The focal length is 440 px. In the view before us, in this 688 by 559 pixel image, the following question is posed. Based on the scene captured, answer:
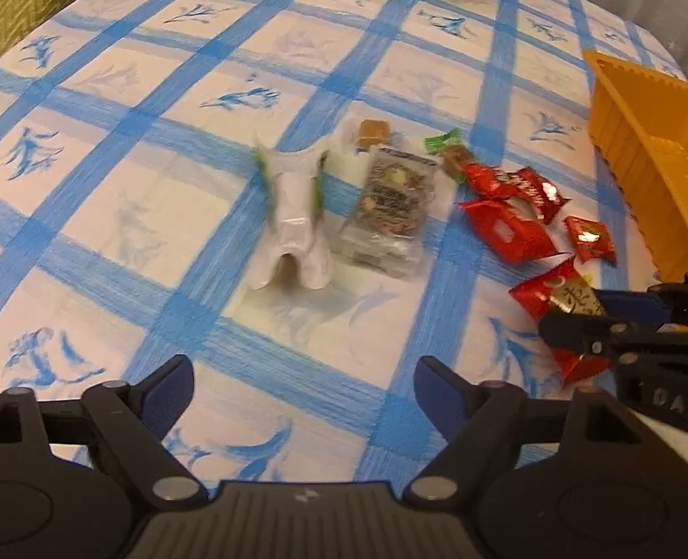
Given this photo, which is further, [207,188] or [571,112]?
[571,112]

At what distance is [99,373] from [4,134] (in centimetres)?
22.4

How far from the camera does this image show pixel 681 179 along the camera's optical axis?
0.340m

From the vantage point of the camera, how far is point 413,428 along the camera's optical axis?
0.203 meters

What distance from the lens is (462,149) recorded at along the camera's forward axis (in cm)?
28.7

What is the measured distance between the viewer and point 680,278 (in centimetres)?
24.6

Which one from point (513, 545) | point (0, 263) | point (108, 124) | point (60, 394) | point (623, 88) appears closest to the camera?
point (513, 545)

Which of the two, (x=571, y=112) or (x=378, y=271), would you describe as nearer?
(x=378, y=271)

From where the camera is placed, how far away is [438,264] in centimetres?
25.2

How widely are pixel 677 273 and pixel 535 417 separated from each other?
25.9 cm

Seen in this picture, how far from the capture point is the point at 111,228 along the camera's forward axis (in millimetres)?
232

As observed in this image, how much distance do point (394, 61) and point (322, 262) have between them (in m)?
0.236

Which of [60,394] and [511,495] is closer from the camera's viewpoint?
[511,495]

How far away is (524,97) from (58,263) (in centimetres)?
39.4

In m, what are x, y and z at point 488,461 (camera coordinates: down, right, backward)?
(0.032, 0.026, -0.070)

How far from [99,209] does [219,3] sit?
277 mm

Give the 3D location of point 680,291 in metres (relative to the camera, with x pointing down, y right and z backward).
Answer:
(0.009, 0.164, -0.169)

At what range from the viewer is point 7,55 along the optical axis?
0.303 meters

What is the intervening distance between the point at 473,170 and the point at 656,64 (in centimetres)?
52.7

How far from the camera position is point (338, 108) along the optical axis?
30.9 cm

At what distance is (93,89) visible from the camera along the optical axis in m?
0.289

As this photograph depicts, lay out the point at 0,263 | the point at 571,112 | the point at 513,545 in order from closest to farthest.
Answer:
the point at 513,545 → the point at 0,263 → the point at 571,112

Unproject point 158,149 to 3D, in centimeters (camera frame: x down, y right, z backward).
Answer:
(-8.6, -12.3, -26.6)
